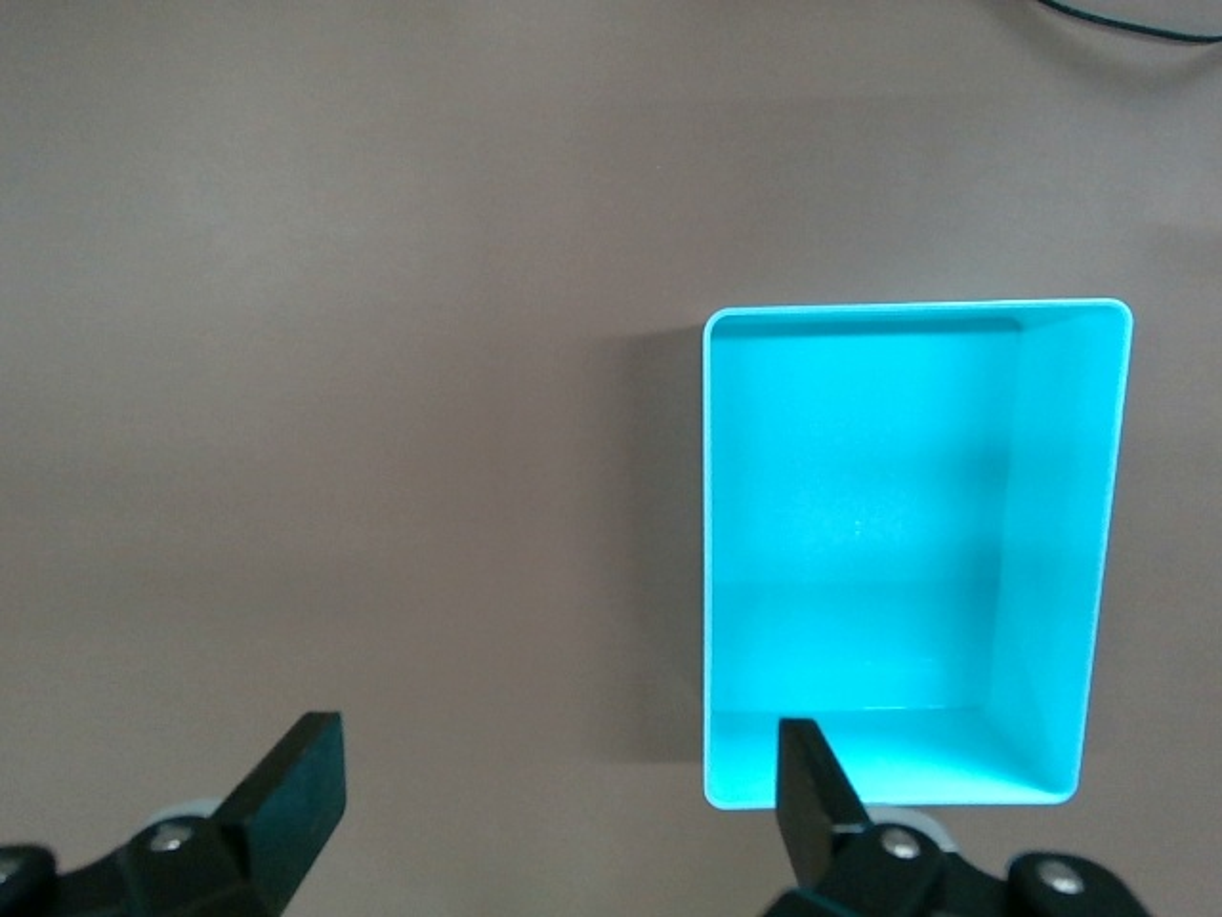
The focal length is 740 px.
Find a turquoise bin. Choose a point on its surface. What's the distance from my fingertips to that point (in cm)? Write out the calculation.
Where the fingertips would meet: pixel (566, 730), depth: about 16.4 cm
Turquoise bin: pixel (909, 459), depth: about 52.9 cm
Forward = object depth - fingertip depth = 52.9 - 16.4 = 36.5 cm
Right of the fingertips: about 22.2 cm
Down from the fingertips: about -6.1 cm
Straight-line distance = sqrt(forward^2 + right^2 + down^2) = sqrt(36.5^2 + 22.2^2 + (-6.1)^2) = 43.2 cm
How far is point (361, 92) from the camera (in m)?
0.485
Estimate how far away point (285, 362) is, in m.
0.523
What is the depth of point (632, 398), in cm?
52.3
